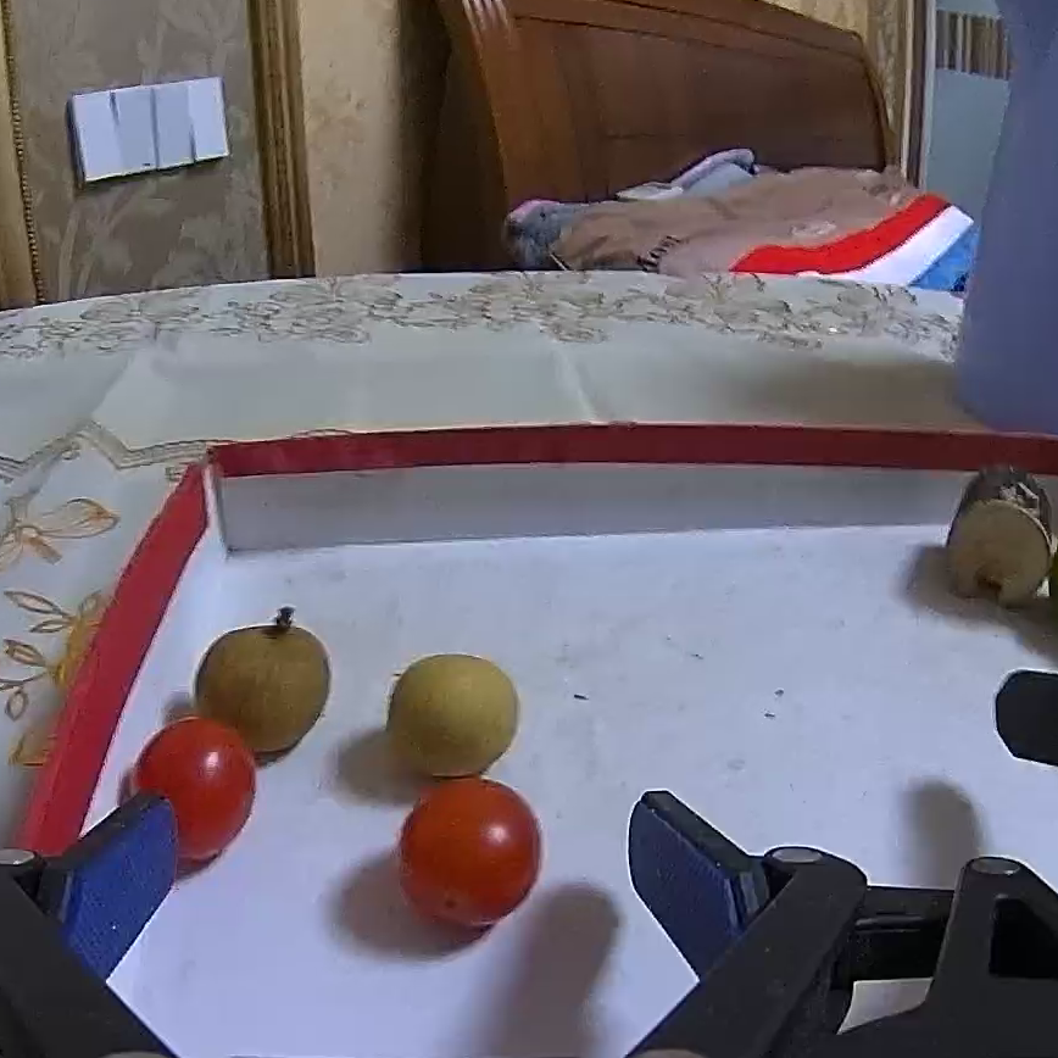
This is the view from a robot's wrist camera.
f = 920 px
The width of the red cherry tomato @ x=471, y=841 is 0.025 m.
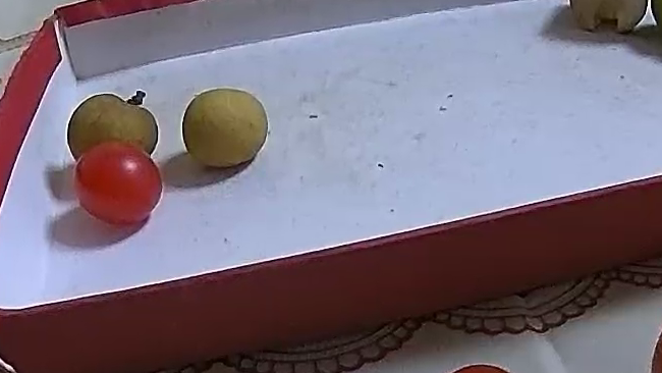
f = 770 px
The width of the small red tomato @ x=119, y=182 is 0.026 m.
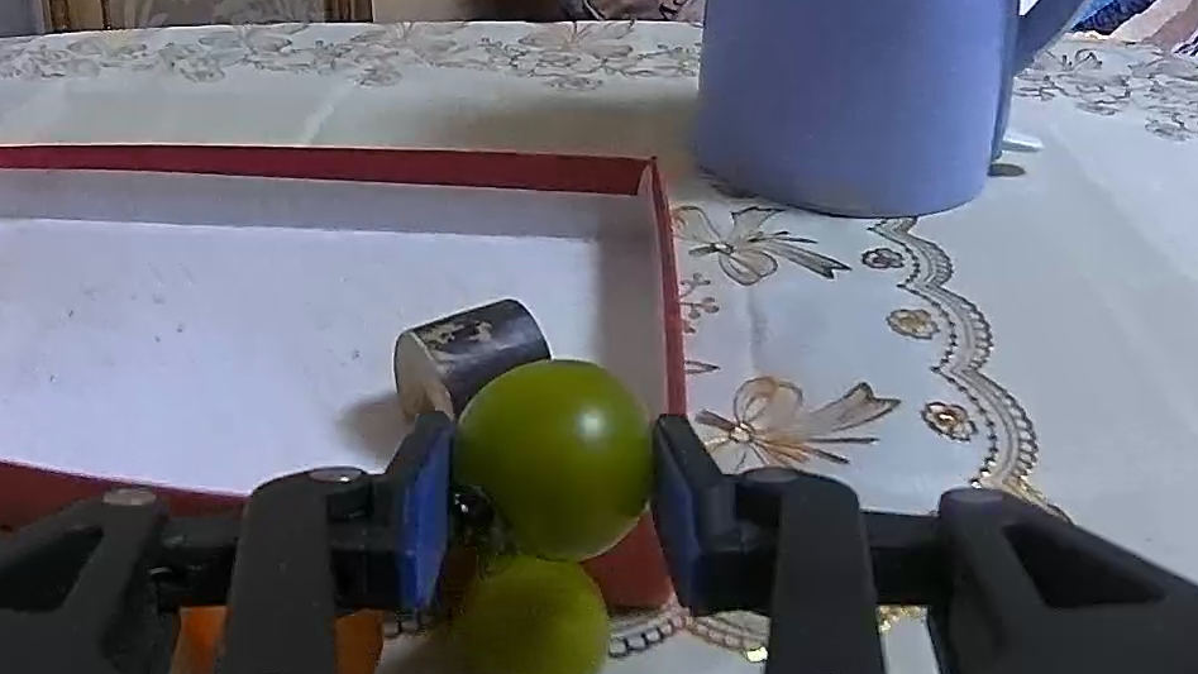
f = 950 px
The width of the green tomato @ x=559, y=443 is 0.029 m.
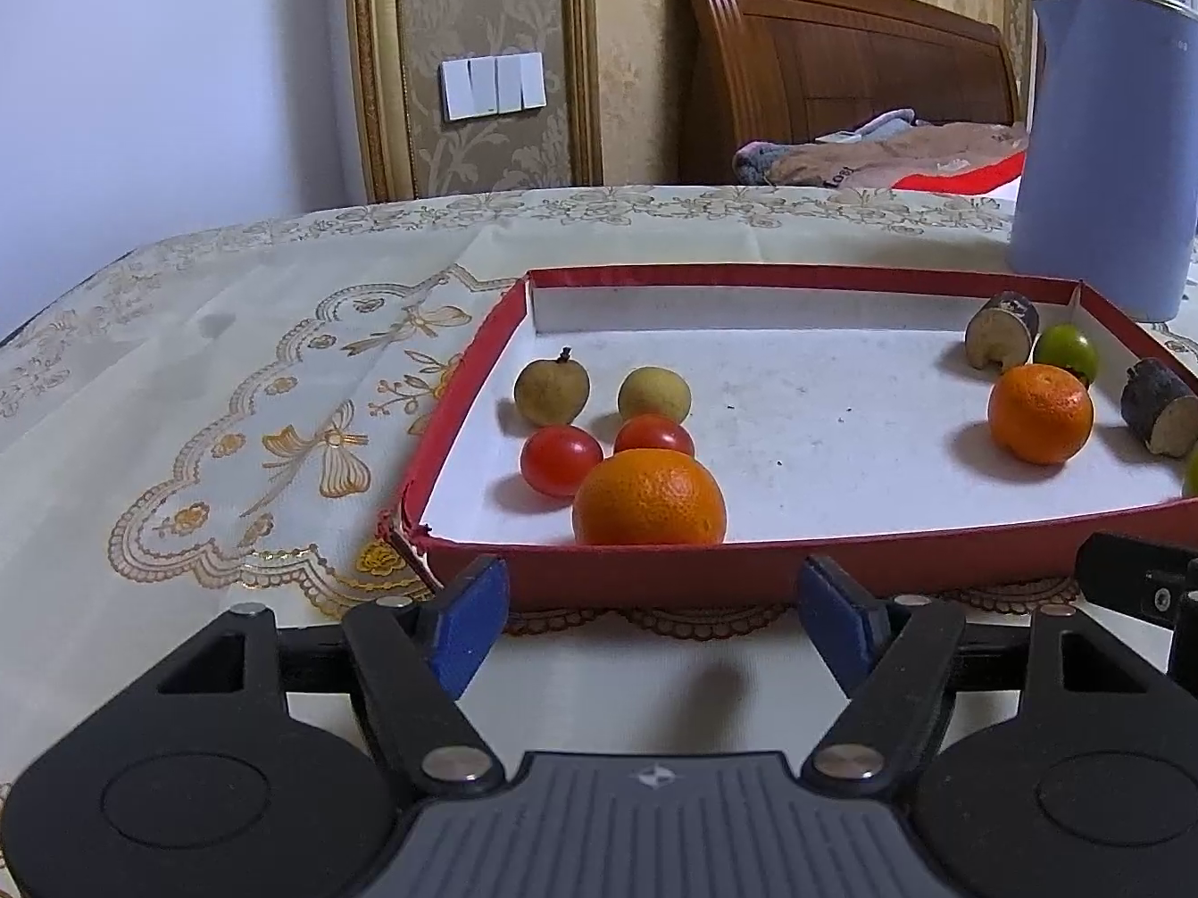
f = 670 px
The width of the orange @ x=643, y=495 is 0.026 m.
